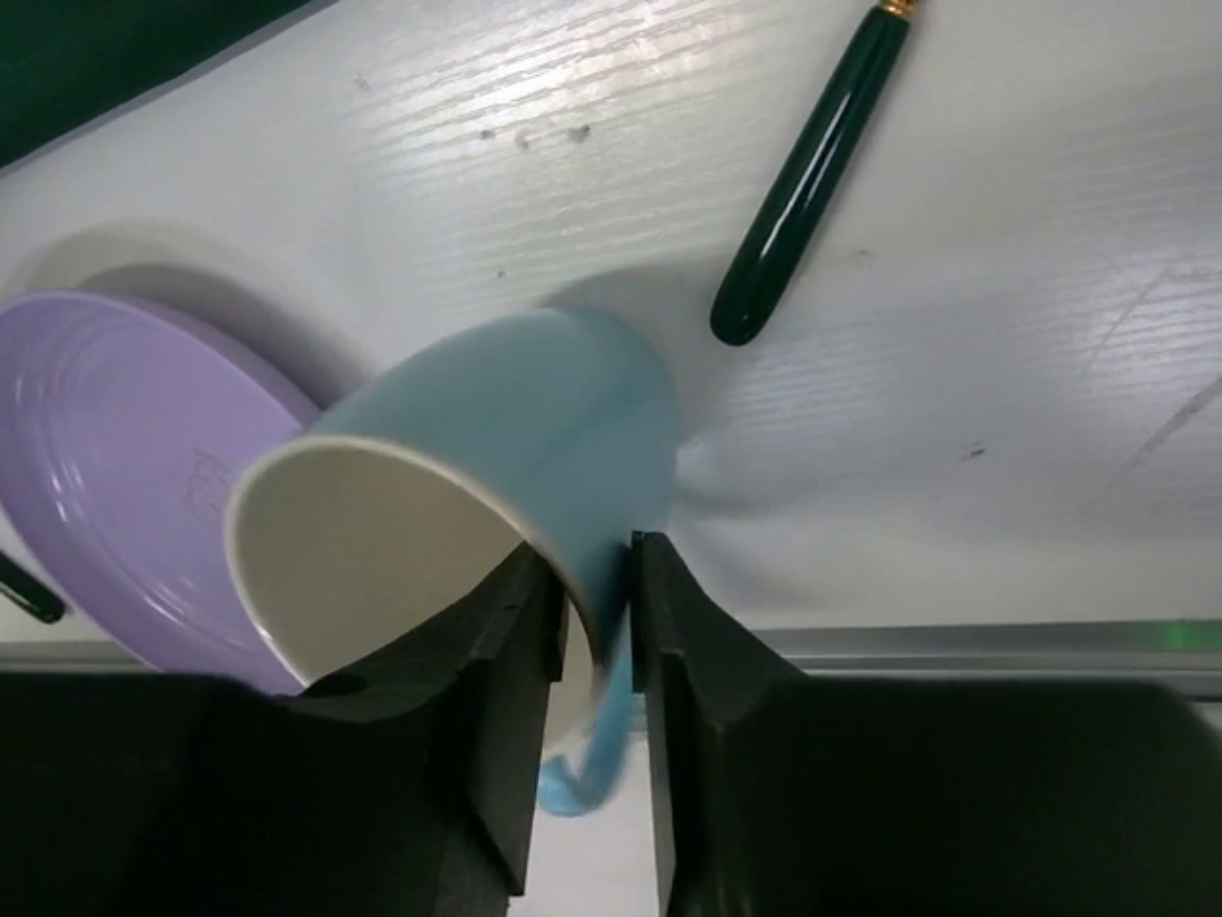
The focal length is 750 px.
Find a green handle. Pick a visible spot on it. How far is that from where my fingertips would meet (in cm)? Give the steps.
Where the fingertips would meet: at (598, 549), depth ≈ 14.9 cm
Green handle: at (766, 262), depth ≈ 18.3 cm
Ahead = object depth − fingertip depth = 18.3 − 14.9 = 3.4 cm
Right of the fingertips ≈ 4.0 cm
Down from the fingertips ≈ -6.5 cm
Total distance = √(ahead² + right² + down²) = √(3.4² + 4.0² + (-6.5)²) = 8.4 cm
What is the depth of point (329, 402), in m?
0.262
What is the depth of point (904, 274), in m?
0.181
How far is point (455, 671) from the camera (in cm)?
8.1
